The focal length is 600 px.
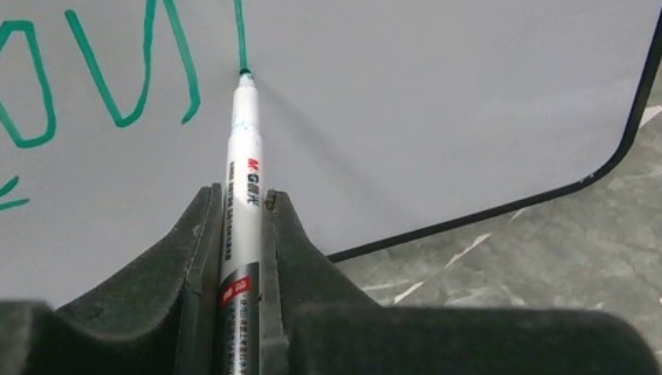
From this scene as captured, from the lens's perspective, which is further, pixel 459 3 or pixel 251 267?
pixel 459 3

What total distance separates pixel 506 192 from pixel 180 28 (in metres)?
0.176

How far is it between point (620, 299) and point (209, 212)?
0.234 metres

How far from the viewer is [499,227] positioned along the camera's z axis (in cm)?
30.0

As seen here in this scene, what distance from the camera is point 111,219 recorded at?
221 millimetres

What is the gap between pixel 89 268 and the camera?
23.6 cm

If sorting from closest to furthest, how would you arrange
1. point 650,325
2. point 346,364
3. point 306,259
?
point 346,364 < point 306,259 < point 650,325

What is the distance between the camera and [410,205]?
0.272 metres

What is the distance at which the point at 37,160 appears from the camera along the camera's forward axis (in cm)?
19.0

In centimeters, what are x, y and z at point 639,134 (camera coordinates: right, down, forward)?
(15.4, -2.7, 31.4)

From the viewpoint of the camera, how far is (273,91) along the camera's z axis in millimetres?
200

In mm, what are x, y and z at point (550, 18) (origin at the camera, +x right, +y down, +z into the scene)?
(78, -61, 216)

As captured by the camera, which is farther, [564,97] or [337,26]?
[564,97]

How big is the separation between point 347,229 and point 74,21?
153 millimetres

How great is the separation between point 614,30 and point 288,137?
130 mm

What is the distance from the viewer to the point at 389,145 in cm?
23.9

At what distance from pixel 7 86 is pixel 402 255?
7.61 inches

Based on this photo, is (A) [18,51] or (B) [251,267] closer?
(B) [251,267]

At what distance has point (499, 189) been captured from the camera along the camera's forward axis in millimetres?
281

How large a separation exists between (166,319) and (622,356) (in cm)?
5.1

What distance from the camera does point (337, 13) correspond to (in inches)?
7.34

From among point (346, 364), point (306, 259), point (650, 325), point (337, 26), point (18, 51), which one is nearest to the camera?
point (346, 364)

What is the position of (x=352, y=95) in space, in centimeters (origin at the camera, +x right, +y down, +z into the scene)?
(0.7, -3.3, 21.3)
